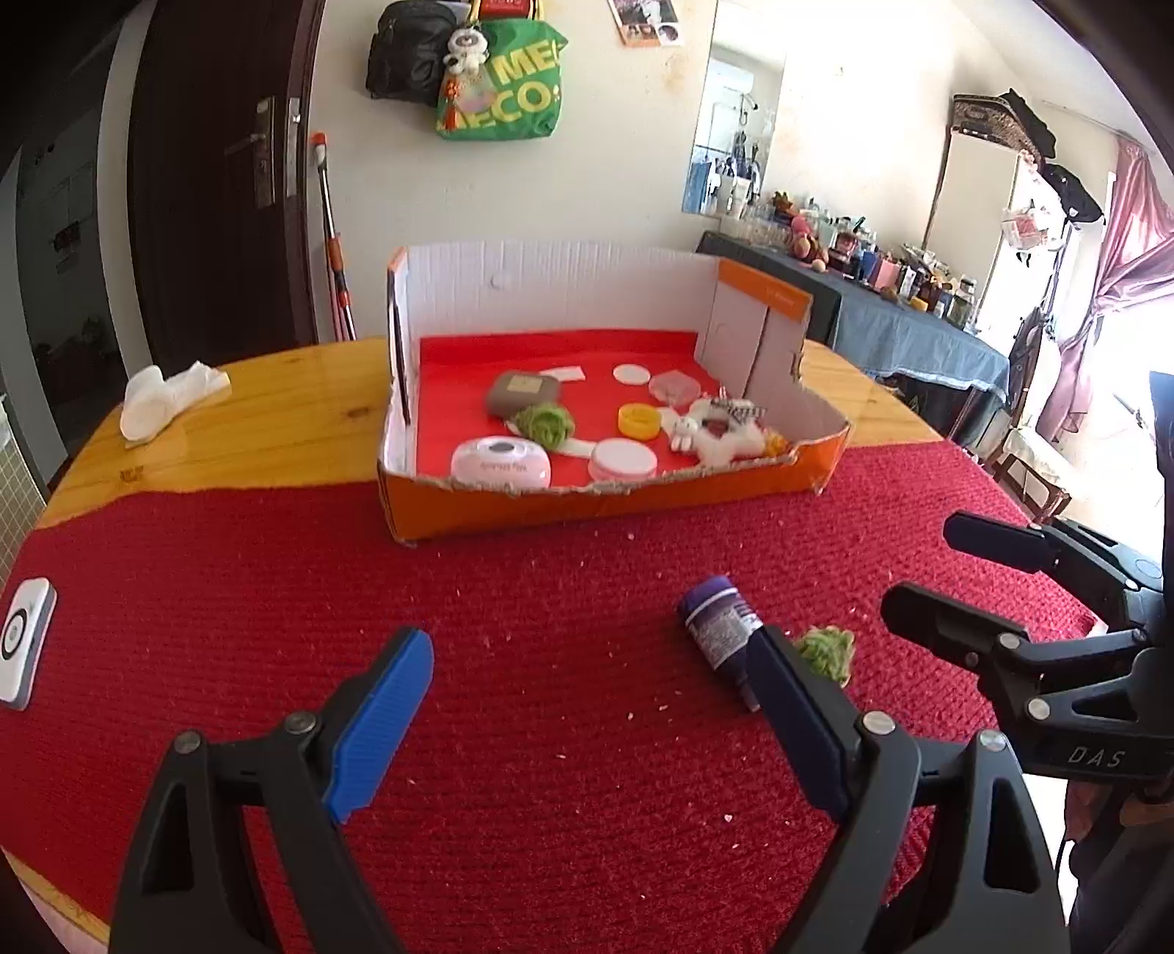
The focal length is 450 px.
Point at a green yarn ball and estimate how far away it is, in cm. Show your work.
Pixel: (548, 425)
Edges: (530, 406), (561, 442)
Apparent size = sqrt((561 - 530)^2 + (442 - 406)^2) = 48 px
Physical size ≈ 2.9 cm
Depth = focal length * physical size / apparent size = 450 * 2.9 / 48 = 27.2 cm
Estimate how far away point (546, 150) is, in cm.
98.4
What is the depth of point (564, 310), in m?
0.35
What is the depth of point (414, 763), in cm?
13.6
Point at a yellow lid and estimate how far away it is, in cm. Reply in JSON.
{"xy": [637, 422], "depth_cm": 30.0}
